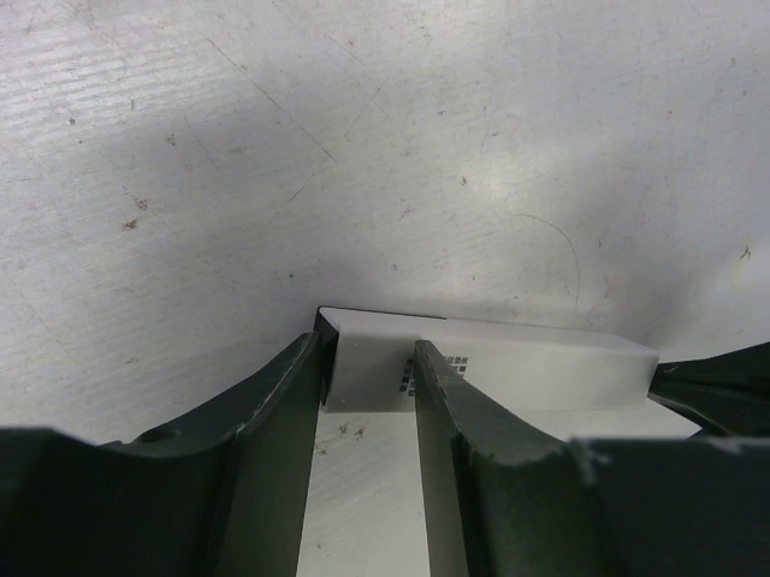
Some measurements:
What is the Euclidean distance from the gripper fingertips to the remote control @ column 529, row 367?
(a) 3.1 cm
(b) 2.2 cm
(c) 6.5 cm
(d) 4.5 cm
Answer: c
